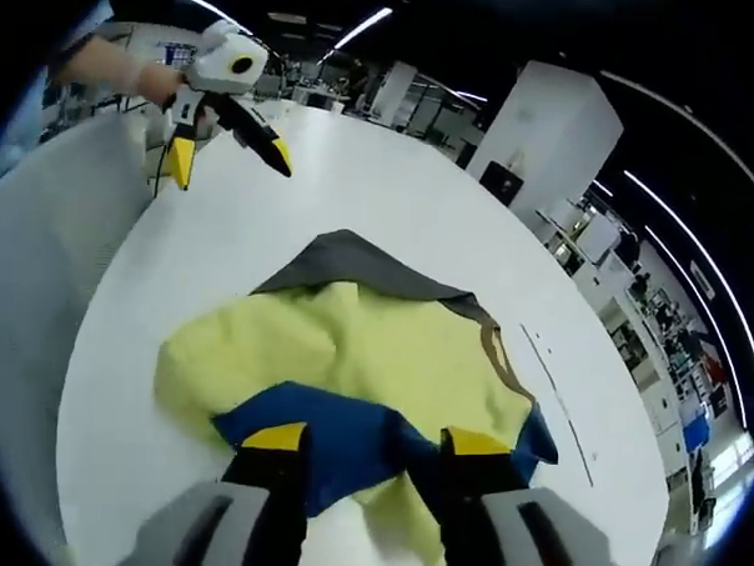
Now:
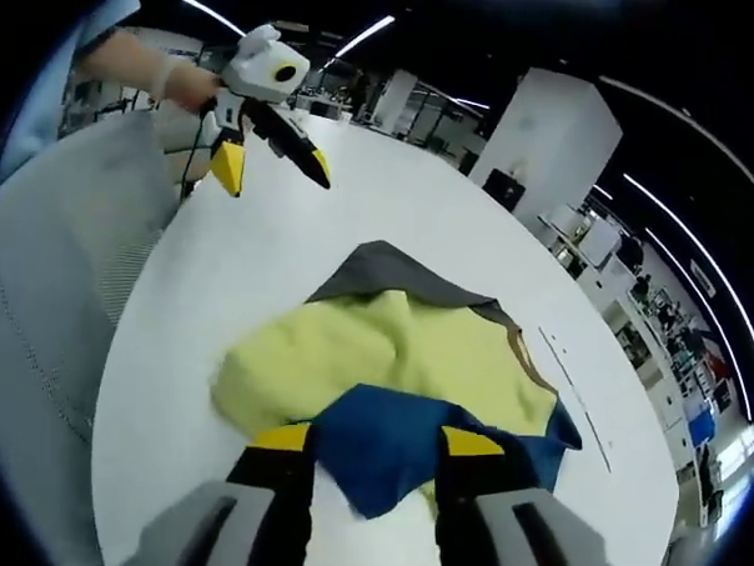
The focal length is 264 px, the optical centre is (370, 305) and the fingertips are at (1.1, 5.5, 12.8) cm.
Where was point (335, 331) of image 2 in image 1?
[274, 325]
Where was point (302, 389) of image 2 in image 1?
[228, 384]
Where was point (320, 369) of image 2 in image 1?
[250, 364]
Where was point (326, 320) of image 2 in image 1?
[267, 313]
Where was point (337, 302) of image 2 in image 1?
[284, 295]
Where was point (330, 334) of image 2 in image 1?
[268, 328]
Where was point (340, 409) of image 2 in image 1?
[261, 407]
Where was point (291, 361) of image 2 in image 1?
[222, 356]
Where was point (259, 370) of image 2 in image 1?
[188, 363]
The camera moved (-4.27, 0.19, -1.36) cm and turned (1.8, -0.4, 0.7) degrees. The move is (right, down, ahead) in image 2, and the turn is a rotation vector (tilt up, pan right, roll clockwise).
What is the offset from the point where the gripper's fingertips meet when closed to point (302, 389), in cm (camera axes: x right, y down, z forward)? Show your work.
Match in image 1: (228, 384)
Lens distortion: too large to triangulate
Depth ≈ 14.3 cm
Right of the camera ≈ -3.9 cm
Down from the camera ≈ 4.8 cm
Offset = (right, down, depth) − fingertips = (-3.9, 4.8, 14.3) − (1.1, 5.5, 12.8) = (-5.0, -0.7, 1.5) cm
If I closed now, would that point be between the fingertips? no
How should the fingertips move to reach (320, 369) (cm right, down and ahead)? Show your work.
Match in image 1: (250, 364)
Lens distortion: too large to triangulate
Depth ≈ 16.4 cm
Right of the camera ≈ -3.3 cm
Down from the camera ≈ 4.1 cm
Offset = (right, down, depth) − fingertips = (-3.3, 4.1, 16.4) − (1.1, 5.5, 12.8) = (-4.4, -1.4, 3.6) cm
If I closed now, would that point be between the fingertips? no
